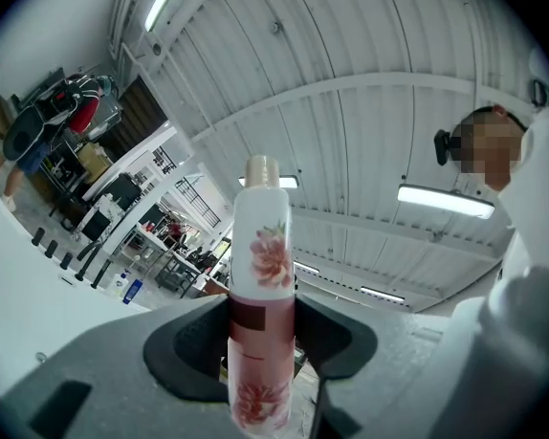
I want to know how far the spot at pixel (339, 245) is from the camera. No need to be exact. About 10 feet.
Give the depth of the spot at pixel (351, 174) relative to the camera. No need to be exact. About 6 feet.
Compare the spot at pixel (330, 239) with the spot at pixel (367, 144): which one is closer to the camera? The spot at pixel (367, 144).
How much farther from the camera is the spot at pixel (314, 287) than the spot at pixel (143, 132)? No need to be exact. About 9 feet.
